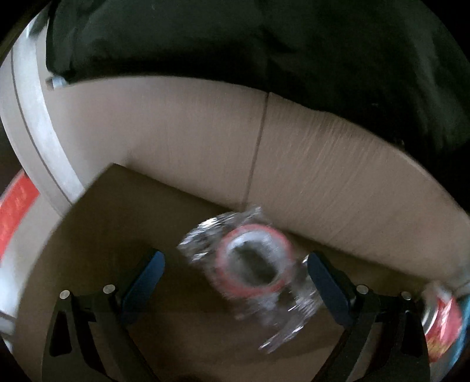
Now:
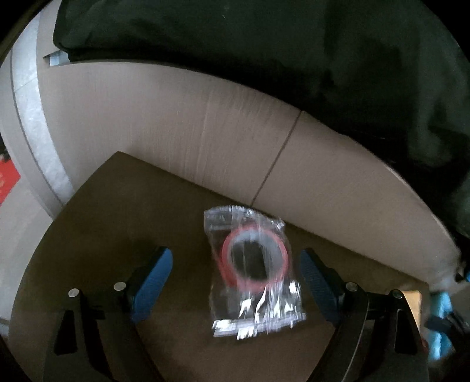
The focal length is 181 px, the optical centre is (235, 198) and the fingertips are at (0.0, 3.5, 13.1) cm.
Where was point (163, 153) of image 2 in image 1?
[153, 162]
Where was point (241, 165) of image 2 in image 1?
[222, 165]
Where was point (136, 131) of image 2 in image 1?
[126, 143]
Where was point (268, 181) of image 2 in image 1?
[253, 180]
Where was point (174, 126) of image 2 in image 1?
[155, 134]
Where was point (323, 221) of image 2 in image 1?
[327, 224]
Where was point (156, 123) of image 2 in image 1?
[140, 132]
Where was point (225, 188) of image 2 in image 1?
[214, 194]
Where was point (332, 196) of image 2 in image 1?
[331, 193]
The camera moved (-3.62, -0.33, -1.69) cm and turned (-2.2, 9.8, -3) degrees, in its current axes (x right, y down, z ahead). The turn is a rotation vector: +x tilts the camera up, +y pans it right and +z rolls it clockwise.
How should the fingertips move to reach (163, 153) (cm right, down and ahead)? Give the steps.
In image 1: (153, 162)
Lens distortion: small
Corrected for the turn = (153, 162) rotated by (2.2, -9.8, 3) degrees = (114, 145)
Disparity in x = 114 − 163 = -49 px
Pixels from centre = 114 − 235 = -121 px
Depth = (focal length × move right − pixels from centre × move ahead) / disparity = (181 × (-3.62) − (-121) × (-1.69)) / (-49) = (-655.22 − 204.49) / (-49) = -859.71 / (-49) = 17.5 cm
Right of the camera ≈ -7.5 cm
Down from the camera ≈ -4.7 cm
From the fingertips = (right, down, depth) − fingertips = (-7.5, -4.7, 17.5) − (0.0, 3.5, 13.1) = (-7.5, -8.2, 4.4) cm
If I closed now, would that point be between the fingertips? no
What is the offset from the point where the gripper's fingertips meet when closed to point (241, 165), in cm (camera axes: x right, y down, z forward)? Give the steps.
In image 1: (222, 165)
Lens distortion: small
Corrected for the turn = (222, 165) rotated by (2.2, -9.8, 3) degrees = (192, 155)
Disparity in x = 192 − 241 = -49 px
Pixels from centre = 192 − 235 = -43 px
Depth = (focal length × move right − pixels from centre × move ahead) / disparity = (181 × (-3.62) − (-43) × (-1.69)) / (-49) = (-655.22 − 72.67) / (-49) = -727.89 / (-49) = 14.9 cm
Right of the camera = (x − centre x) × depth / focal length = (241 − 235) × 14.9 / 181 = 0.5 cm
Down from the camera = (y − centre y) × depth / focal length = (165 − 198) × 14.9 / 181 = -2.7 cm
From the fingertips = (right, down, depth) − fingertips = (0.5, -2.7, 14.9) − (0.0, 3.5, 13.1) = (0.5, -6.2, 1.8) cm
If I closed now, would that point be between the fingertips? no
